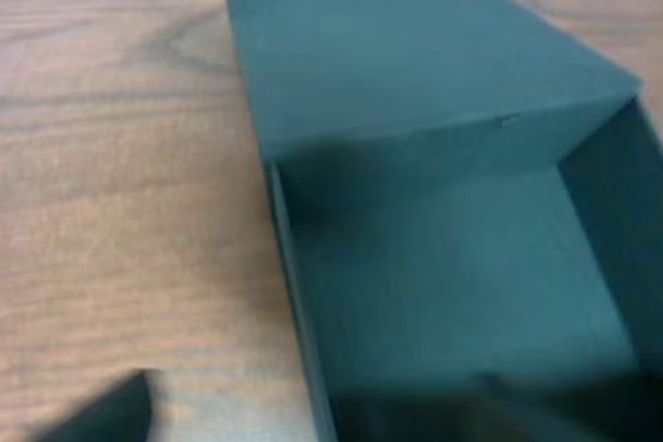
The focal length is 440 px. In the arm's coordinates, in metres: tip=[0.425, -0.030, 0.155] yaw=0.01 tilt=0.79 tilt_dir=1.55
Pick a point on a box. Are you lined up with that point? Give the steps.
Box: pixel (498, 252)
Spot straight below the gripper: (300, 391)
Gap right in the picture ~ 0.125 m
Gap up in the picture ~ 0.084 m
Picture right, in the arm's axes = (cos(yaw), sin(yaw)) = (cos(0.01), sin(0.01)) = (1.000, 0.010)
Picture up, in the arm's axes = (-sin(yaw), cos(yaw)) = (-0.010, 1.000)
Move = gap right * picture right + gap up * picture up = 0.125 * (1.000, 0.010) + 0.084 * (-0.010, 1.000) = (0.124, 0.085) m
Goal = tip + move = (0.425, -0.030) + (0.124, 0.085) = (0.549, 0.055) m
Length of the move = sqrt(0.124**2 + 0.085**2) = 0.150 m
Lined up (within 0.02 m)? 0.150 >= 0.02, so no
